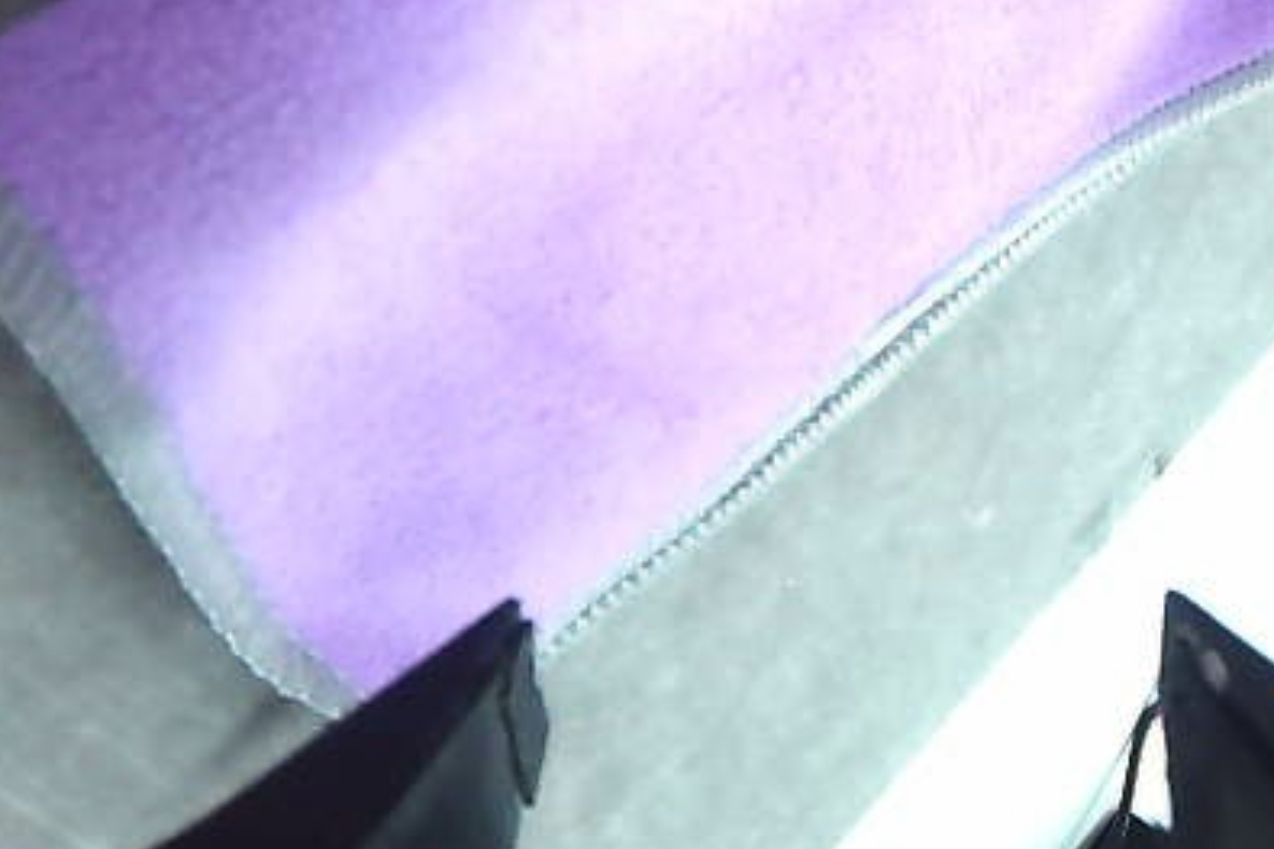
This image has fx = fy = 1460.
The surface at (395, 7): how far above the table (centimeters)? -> 1.9
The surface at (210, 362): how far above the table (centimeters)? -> 1.9
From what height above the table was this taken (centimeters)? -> 13.8
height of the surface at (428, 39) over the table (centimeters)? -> 1.8
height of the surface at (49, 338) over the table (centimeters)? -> 2.2
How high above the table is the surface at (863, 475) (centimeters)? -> 0.0
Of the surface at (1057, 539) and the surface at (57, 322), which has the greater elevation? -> surface at (57, 322)
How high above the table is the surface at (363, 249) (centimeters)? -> 1.6
